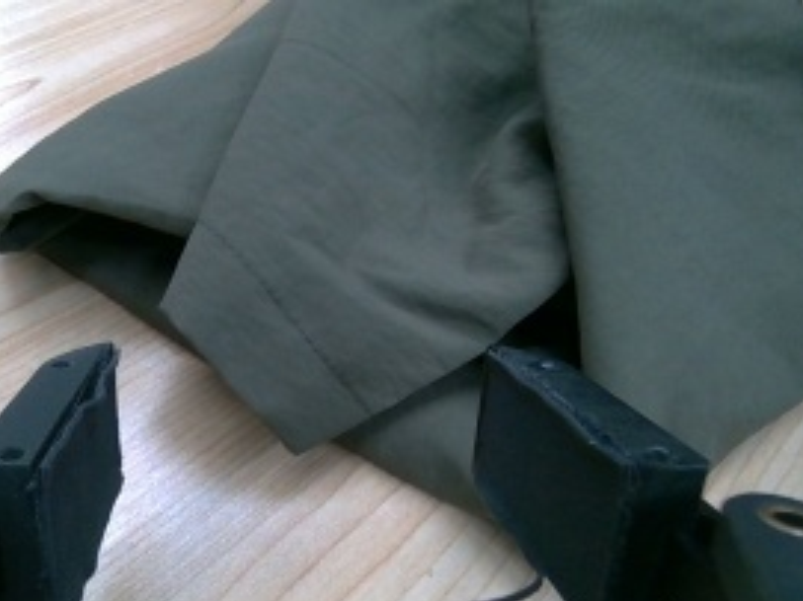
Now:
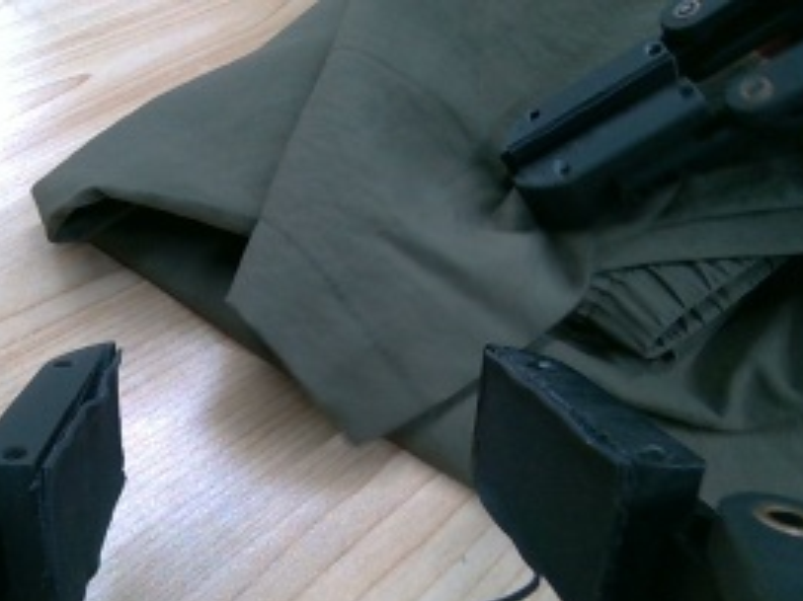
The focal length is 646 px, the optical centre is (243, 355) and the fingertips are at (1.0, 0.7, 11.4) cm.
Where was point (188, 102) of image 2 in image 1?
[136, 102]
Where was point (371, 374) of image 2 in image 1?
[311, 382]
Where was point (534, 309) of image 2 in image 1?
[486, 315]
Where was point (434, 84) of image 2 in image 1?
[385, 73]
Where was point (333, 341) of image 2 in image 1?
[269, 348]
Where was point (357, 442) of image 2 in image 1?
[298, 453]
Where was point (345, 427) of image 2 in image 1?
[283, 438]
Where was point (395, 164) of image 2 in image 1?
[339, 164]
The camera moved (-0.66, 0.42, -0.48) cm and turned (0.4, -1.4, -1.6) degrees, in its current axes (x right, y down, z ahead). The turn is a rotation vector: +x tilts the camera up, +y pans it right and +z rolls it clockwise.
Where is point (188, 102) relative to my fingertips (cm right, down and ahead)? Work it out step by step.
Match in image 1: (136, 102)
Lens distortion: small
With the camera's turn undone = (136, 102) rotated by (-0.4, 1.4, 1.6) degrees = (159, 105)
Shift in x = 159 − 188 = -29 px
Pixels from centre = 159 − 243 = -84 px
Depth = (focal length × move right − pixels from centre × move ahead) / shift = (646 × (-0.66) − (-84) × (-0.48)) / (-29) = (-426.36 − 40.32) / (-29) = -466.68 / (-29) = 16.1 cm
Right of the camera = (x − centre x) × depth / focal length = (188 − 243) × 16.1 / 646 = -1.4 cm
Down from the camera = (y − centre y) × depth / focal length = (102 − 355) × 16.1 / 646 = -6.3 cm
From the fingertips = (right, down, depth) − fingertips = (-1.4, -6.3, 16.1) − (1.0, 0.7, 11.4) = (-2.4, -7.0, 4.7) cm
Between the fingers? no
